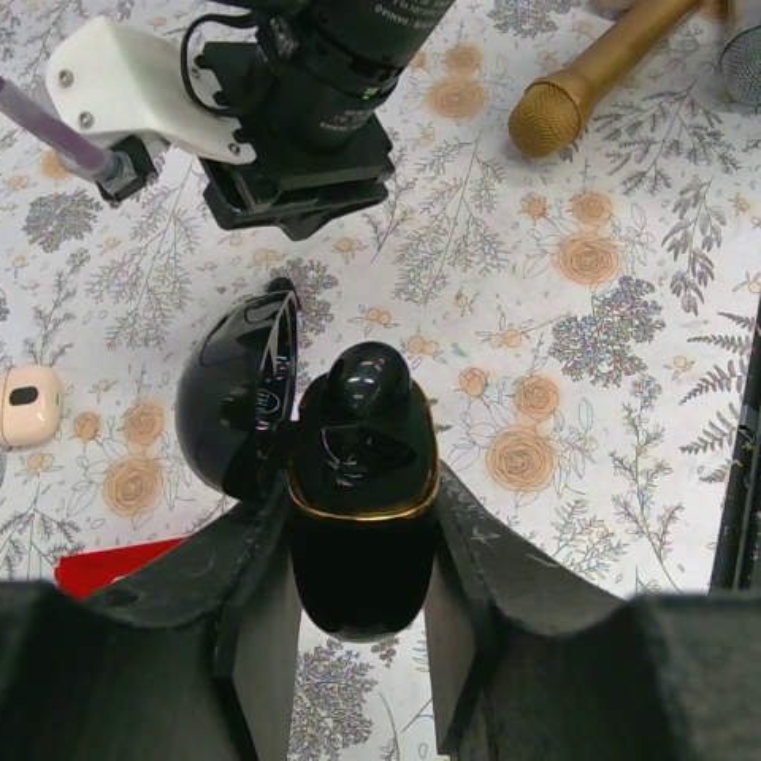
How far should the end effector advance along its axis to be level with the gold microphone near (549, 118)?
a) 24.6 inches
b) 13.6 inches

b) 13.6 inches

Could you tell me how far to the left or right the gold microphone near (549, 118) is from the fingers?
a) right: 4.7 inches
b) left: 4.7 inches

a) right: 4.7 inches

